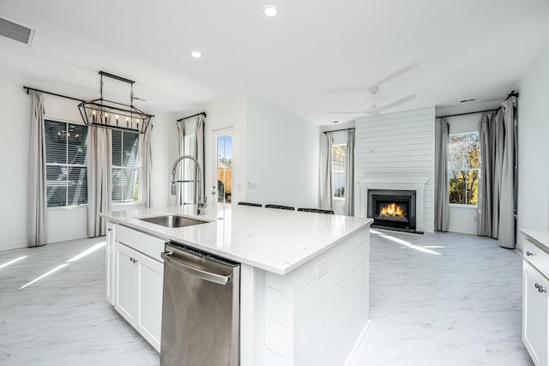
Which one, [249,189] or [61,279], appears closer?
[61,279]

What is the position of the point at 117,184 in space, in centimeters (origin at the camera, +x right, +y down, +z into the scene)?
(-364, 4, 548)

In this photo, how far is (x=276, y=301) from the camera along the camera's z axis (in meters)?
1.07

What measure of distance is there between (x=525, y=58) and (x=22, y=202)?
27.3ft

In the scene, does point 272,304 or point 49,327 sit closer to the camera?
point 272,304

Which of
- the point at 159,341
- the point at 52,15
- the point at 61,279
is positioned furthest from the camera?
the point at 61,279

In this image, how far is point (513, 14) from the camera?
2424 millimetres

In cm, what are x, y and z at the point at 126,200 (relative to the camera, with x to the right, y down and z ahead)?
(-353, 41, 562)

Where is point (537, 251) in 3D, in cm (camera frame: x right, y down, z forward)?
(161, 42, 144)

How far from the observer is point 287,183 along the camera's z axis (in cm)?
585

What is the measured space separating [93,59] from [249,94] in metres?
2.46

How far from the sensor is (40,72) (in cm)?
392

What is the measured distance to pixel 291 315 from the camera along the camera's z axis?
3.40 ft

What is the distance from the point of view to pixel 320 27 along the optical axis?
8.57 ft

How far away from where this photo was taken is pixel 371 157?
6199mm

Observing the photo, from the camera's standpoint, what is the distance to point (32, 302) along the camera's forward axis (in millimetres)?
2396

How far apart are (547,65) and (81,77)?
22.8 feet

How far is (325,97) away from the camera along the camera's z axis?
4.85 meters

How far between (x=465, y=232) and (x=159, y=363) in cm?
632

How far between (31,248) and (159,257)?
4.41m

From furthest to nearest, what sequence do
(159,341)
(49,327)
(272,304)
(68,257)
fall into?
1. (68,257)
2. (49,327)
3. (159,341)
4. (272,304)

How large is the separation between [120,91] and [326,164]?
551cm

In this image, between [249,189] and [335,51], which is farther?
[249,189]
